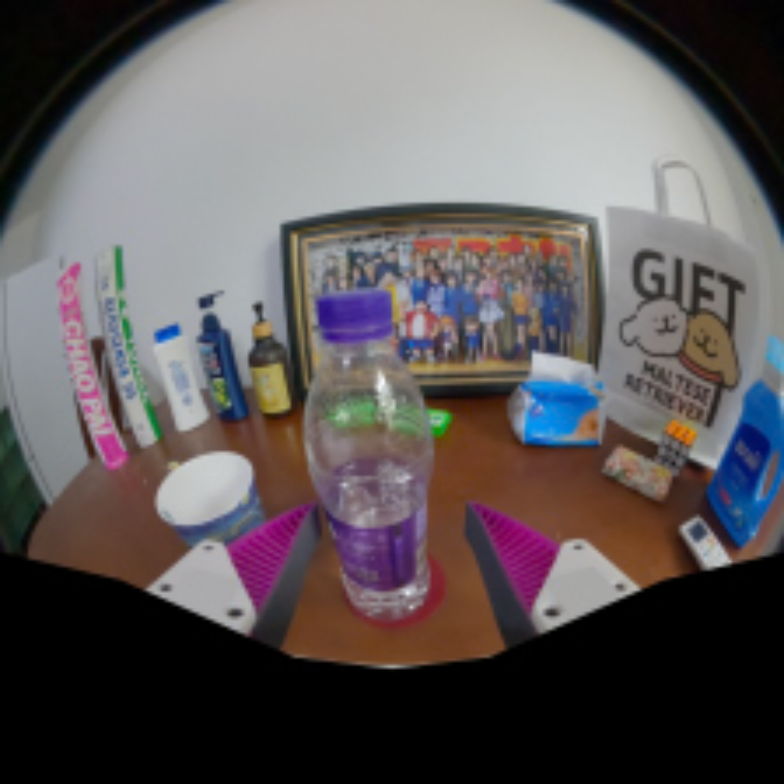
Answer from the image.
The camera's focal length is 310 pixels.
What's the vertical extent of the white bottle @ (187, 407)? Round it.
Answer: In this pose, the height of the white bottle @ (187, 407) is 7 in.
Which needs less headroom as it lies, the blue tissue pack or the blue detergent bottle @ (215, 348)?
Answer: The one that's less tall is the blue tissue pack.
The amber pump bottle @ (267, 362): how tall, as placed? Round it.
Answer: The amber pump bottle @ (267, 362) stands 6 in high.
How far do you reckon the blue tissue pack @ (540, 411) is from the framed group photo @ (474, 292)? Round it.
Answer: The 3D distance between the blue tissue pack @ (540, 411) and the framed group photo @ (474, 292) comes to 10 in.
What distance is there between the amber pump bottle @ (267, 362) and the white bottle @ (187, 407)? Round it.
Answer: Straight-line distance, the amber pump bottle @ (267, 362) to the white bottle @ (187, 407): 8 in.
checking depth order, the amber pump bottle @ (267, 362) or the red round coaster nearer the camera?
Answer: Of the amber pump bottle @ (267, 362) and the red round coaster, nearest the camera position is the red round coaster.
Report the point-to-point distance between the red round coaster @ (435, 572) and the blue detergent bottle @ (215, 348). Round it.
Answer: Going straight from the red round coaster @ (435, 572) to the blue detergent bottle @ (215, 348) covers 19 in.
